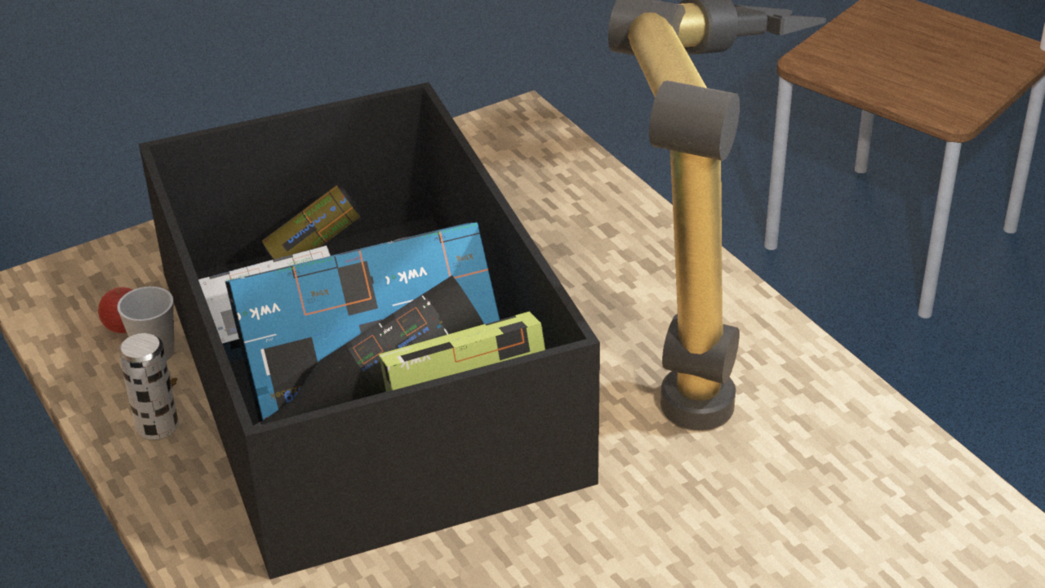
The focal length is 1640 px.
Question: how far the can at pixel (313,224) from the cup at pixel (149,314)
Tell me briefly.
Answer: ~0.8 ft

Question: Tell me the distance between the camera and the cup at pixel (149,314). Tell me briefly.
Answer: 7.1 ft or so.

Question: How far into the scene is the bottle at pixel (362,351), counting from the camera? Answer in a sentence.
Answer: The bottle at pixel (362,351) sits about 6.3 ft away.

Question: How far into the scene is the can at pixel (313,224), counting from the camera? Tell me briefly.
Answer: Estimated at 7.1 ft.

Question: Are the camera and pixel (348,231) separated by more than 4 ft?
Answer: yes

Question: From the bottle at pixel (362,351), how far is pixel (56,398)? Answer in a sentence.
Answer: It's about 1.5 ft.

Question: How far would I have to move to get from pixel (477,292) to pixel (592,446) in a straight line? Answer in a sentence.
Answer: It's about 0.8 ft.

